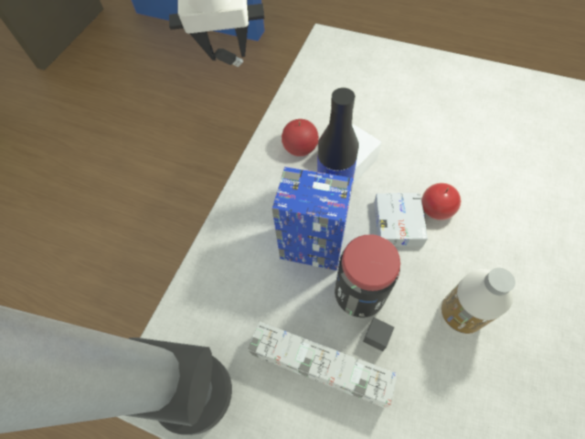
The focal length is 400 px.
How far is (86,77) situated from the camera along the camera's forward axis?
2.23m

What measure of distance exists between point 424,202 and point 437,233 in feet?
0.19

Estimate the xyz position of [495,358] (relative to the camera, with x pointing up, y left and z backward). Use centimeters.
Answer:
(-19.5, -28.5, -56.0)

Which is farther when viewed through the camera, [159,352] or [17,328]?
[159,352]

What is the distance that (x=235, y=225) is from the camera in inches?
26.71

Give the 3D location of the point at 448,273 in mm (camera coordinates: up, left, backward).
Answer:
(-85, -243, -623)

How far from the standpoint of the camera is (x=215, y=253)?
65.4 cm

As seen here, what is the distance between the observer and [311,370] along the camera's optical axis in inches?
20.38

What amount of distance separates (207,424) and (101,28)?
2620mm

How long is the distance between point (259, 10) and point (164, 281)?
134.4cm

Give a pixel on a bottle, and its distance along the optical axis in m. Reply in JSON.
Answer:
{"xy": [339, 137], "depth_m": 0.541}

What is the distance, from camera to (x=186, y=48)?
2318 mm

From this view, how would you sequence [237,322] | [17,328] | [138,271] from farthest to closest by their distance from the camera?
1. [138,271]
2. [237,322]
3. [17,328]

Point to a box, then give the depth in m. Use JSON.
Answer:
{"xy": [311, 217], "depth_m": 0.500}

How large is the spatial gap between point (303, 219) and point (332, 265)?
13.9 centimetres

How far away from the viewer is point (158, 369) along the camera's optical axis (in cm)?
34.3

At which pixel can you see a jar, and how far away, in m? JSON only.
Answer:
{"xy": [366, 275], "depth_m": 0.488}

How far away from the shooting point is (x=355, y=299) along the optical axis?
0.53 m

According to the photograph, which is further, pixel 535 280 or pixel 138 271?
pixel 138 271

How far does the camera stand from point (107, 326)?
60.94 inches

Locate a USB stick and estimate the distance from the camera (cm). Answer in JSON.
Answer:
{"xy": [228, 57], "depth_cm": 54.3}
